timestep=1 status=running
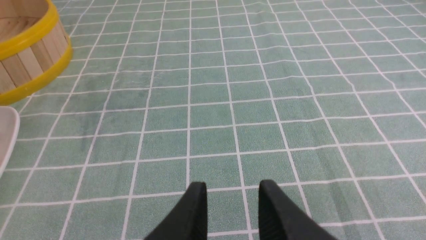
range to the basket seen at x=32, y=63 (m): 0.364
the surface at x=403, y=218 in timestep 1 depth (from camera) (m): 0.230
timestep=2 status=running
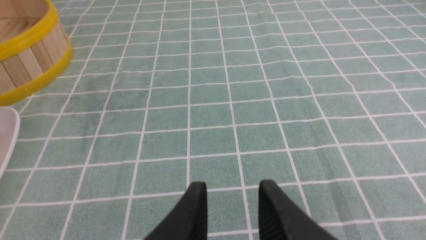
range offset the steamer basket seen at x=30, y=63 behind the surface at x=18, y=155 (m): 0.061
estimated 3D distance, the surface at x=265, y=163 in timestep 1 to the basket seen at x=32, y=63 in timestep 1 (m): 0.302
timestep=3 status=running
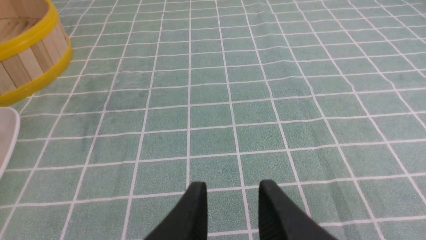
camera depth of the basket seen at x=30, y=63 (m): 0.362
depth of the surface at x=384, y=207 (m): 0.239
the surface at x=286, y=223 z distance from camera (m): 0.083
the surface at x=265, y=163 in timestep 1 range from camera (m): 0.276
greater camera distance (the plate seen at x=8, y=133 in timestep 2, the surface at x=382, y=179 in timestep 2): plate seen at x=8, y=133 in timestep 2
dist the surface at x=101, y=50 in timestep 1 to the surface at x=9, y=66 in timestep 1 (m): 0.131
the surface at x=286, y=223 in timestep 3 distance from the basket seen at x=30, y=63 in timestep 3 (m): 0.384
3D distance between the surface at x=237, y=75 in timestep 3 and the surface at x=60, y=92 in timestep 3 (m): 0.222
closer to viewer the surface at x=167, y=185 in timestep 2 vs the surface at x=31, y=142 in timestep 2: surface at x=167, y=185 in timestep 2
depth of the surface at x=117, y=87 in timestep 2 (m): 0.378
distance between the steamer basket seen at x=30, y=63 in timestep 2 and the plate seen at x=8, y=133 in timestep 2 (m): 0.100
